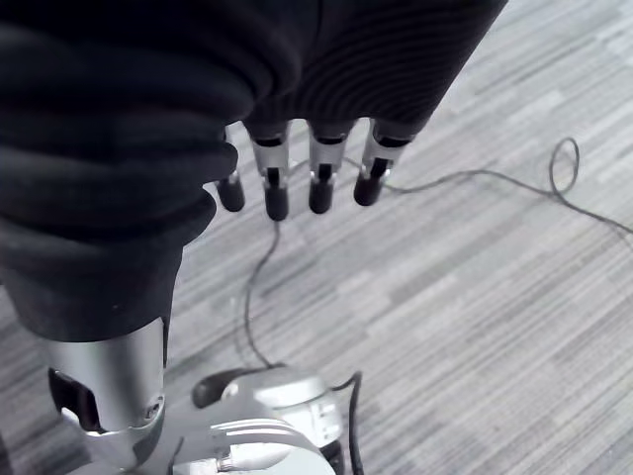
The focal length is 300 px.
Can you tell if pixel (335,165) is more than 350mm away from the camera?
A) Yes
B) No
B)
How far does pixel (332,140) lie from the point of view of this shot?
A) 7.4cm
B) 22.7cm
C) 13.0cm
C)
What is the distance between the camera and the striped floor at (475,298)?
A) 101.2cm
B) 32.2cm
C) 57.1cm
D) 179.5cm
C)
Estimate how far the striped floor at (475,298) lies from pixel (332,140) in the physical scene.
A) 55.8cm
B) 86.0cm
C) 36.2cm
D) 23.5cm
A)
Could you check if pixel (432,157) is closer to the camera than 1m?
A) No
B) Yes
B)
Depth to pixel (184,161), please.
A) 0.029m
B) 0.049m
B)
